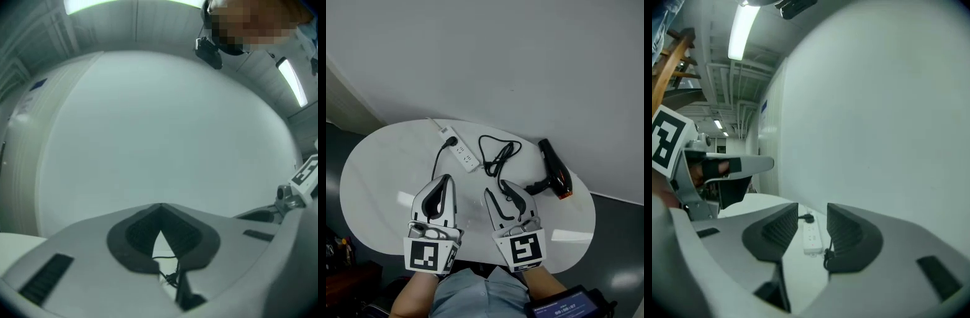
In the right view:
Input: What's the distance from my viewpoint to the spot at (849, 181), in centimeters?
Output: approx. 33.7 centimeters
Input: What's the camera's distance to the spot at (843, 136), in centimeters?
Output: approx. 34.7 centimeters
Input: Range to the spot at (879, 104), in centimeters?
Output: approx. 23.6 centimeters
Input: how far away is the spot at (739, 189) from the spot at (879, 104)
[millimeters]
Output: approx. 418 millimeters
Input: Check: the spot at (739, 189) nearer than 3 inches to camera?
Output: nope
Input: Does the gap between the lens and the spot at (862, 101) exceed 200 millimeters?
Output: yep
